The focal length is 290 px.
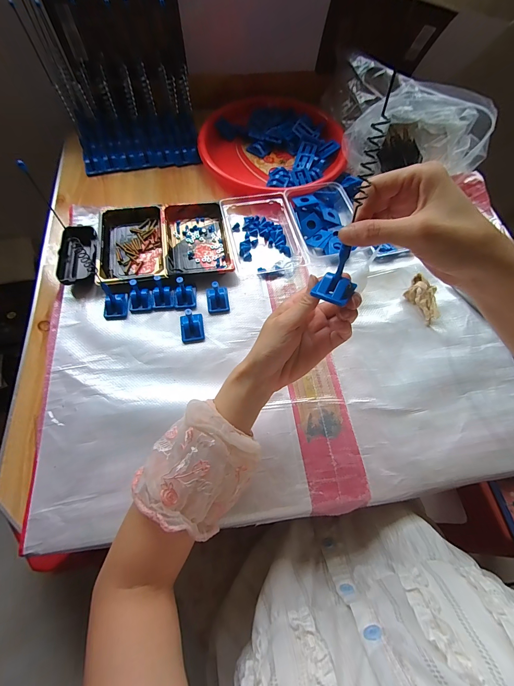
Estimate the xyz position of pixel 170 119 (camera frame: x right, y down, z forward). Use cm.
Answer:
(-18.0, -46.5, 61.4)

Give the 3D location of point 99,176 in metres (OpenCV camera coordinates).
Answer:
(-0.323, -0.341, 0.603)

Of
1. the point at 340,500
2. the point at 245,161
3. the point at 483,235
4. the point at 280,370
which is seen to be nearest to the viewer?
the point at 483,235

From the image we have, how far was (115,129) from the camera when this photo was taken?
602mm

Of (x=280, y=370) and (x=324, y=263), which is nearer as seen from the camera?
(x=280, y=370)

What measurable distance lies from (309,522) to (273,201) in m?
0.556

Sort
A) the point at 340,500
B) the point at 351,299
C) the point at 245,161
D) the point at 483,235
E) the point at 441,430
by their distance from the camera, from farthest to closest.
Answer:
the point at 245,161 → the point at 441,430 → the point at 340,500 → the point at 351,299 → the point at 483,235

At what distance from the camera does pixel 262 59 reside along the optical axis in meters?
0.670

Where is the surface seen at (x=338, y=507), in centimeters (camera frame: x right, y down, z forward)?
(9.9, 20.0, 35.9)

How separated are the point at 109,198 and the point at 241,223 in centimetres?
26.8

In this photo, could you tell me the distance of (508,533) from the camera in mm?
614

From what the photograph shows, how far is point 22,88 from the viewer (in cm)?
80.1

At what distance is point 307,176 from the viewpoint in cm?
58.8

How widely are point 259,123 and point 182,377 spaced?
0.591 meters

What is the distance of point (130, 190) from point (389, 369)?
58.5cm

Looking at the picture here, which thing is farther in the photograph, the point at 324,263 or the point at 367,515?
the point at 324,263

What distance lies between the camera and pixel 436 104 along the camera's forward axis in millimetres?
545

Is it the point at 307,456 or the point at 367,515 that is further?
the point at 367,515

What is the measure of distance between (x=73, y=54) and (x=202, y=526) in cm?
87.6

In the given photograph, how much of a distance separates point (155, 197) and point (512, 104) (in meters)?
1.216

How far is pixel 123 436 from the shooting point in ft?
1.226

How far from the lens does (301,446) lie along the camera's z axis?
1.254 feet

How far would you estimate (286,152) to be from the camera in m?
0.634
